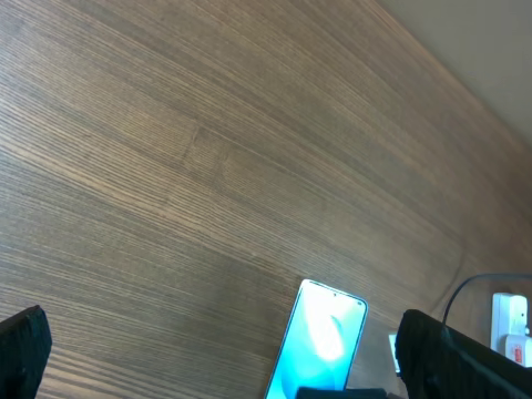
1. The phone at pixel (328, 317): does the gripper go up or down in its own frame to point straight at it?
down
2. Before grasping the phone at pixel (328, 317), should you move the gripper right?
yes
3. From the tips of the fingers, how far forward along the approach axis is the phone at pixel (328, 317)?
around 223 mm
